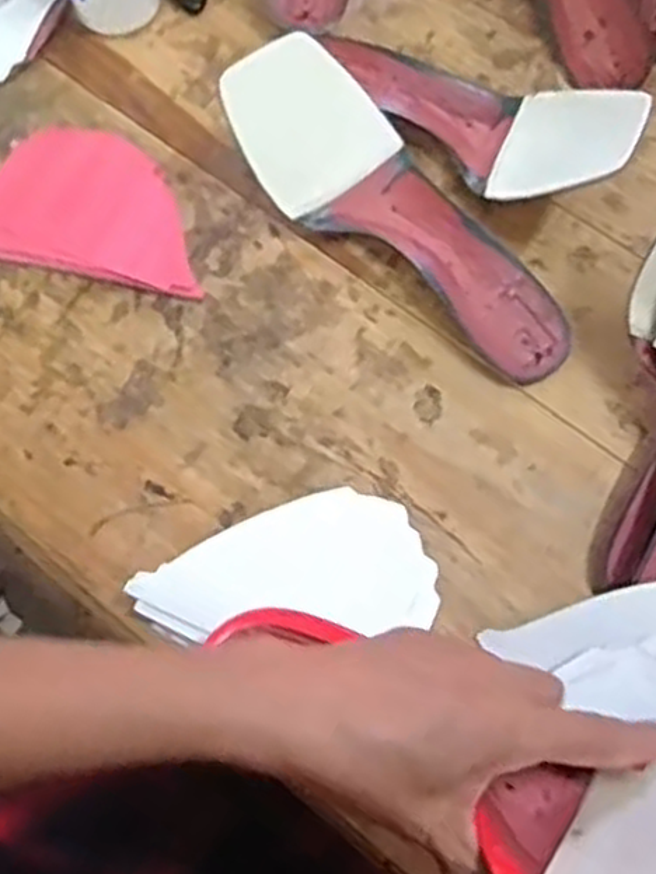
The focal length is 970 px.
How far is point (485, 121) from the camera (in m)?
0.572
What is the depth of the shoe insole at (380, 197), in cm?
56.3
